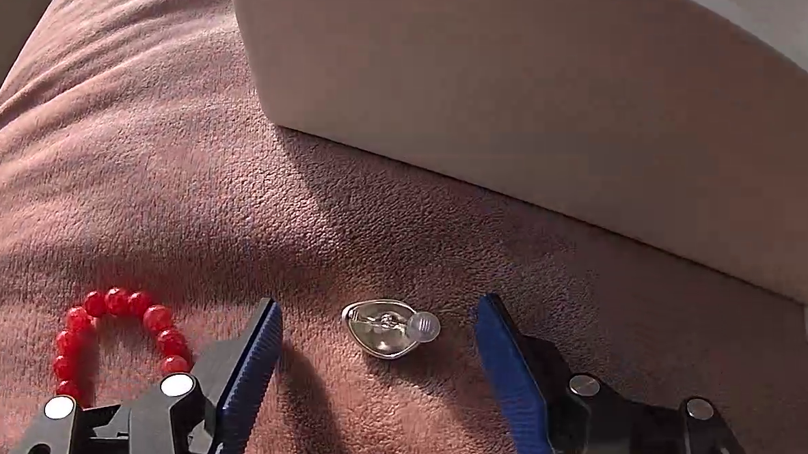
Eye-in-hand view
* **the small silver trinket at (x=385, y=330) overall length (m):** 0.03
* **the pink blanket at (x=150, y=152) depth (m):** 0.16
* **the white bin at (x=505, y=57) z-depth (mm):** 99
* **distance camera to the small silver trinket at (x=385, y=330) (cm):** 12
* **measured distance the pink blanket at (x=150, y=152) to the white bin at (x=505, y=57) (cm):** 14
